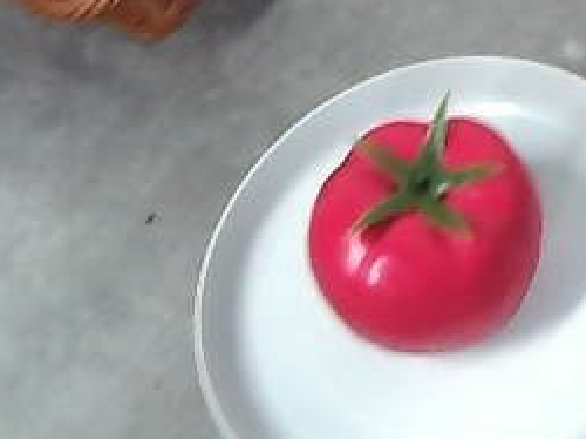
Question: Which way must the camera pan, right or left, for the tomato at (427, 221) to leave the frame without ever passing the middle?
Answer: Left.

Question: Is the tomato at (427, 221) farther from the right or left edge of the photo?
Answer: Left.

